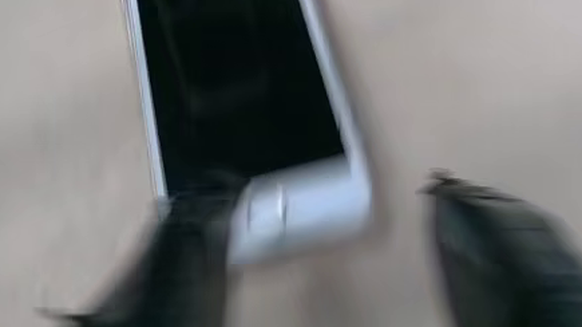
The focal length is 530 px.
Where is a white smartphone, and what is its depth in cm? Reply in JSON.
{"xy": [254, 3], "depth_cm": 16.9}
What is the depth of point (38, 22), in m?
0.178
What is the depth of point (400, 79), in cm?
16.4
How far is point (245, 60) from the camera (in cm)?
16.2
